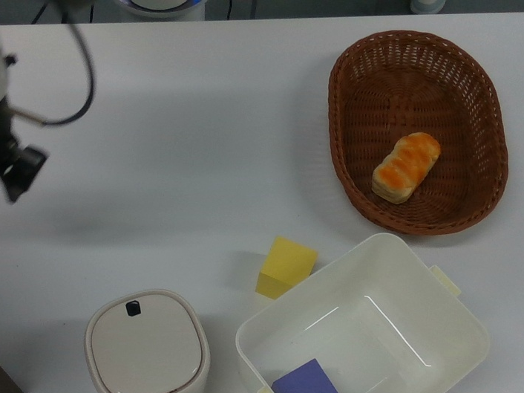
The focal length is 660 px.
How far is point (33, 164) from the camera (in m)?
0.655
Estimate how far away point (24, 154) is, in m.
0.655
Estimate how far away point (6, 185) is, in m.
0.706
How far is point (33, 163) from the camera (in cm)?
65.5
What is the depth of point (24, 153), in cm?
65.5
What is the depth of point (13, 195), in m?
0.736
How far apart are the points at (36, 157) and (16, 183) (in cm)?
4.9
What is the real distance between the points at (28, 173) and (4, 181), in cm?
5.9
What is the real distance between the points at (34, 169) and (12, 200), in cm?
9.9
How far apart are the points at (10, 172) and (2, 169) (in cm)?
2.3
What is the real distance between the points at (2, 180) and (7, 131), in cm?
8.2
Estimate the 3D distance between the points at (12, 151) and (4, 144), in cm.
1.4
